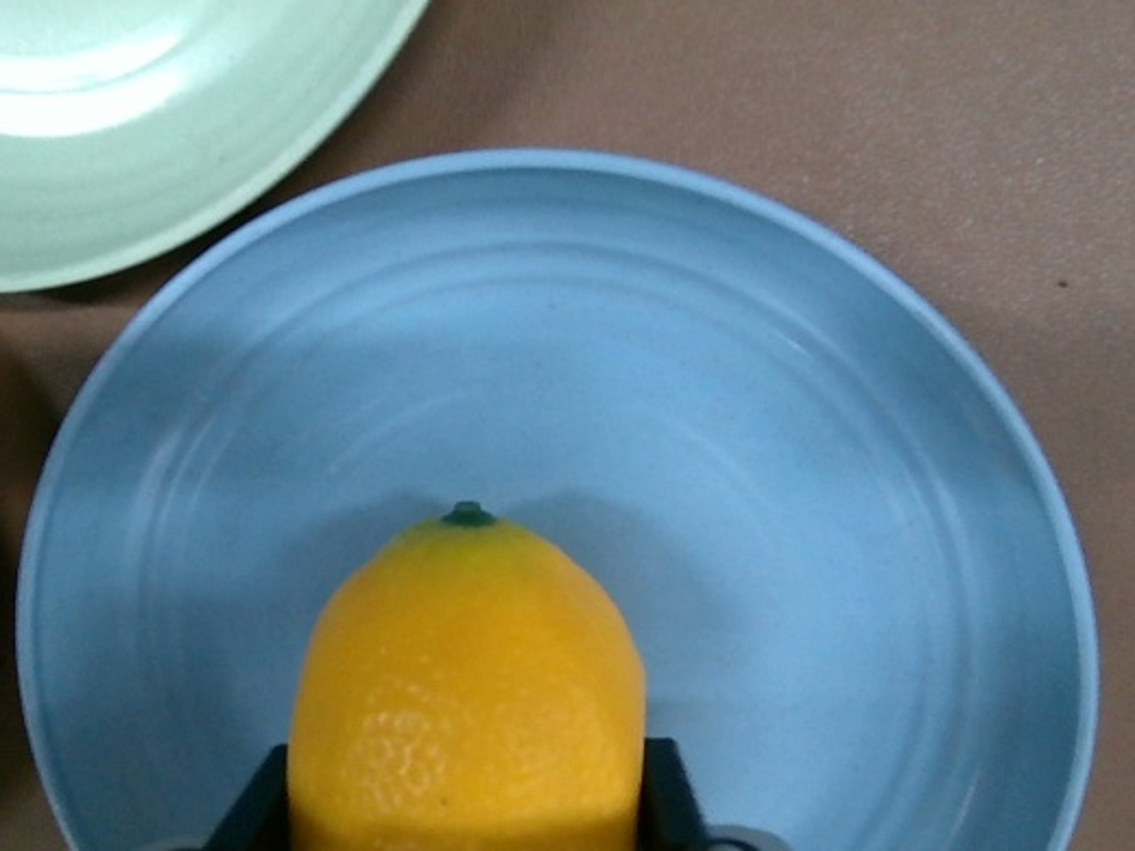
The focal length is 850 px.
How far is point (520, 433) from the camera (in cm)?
16.0
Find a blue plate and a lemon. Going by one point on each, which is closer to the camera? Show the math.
Blue plate: pixel (808, 489), depth ≈ 15.4 cm
Lemon: pixel (470, 738), depth ≈ 12.0 cm
Comparison: 12.0 < 15.4
Closer to the camera: lemon
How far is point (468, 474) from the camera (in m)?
0.16
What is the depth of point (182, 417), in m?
0.16
